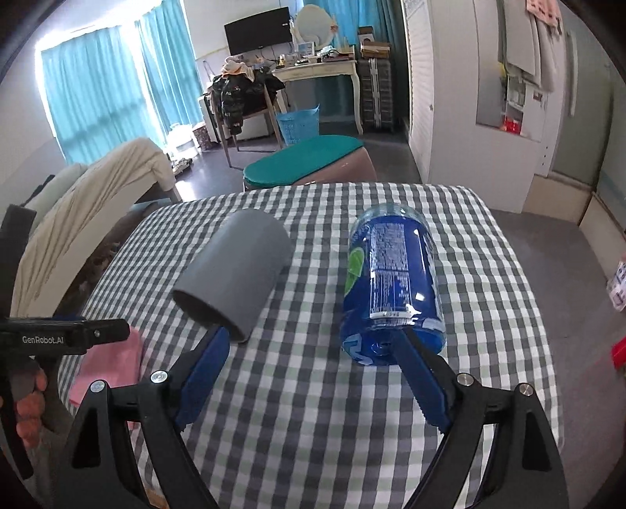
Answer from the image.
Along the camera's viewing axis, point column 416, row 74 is 1.034 metres out.
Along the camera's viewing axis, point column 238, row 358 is 0.183 metres out.
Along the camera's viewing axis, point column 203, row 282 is 0.153 metres out.
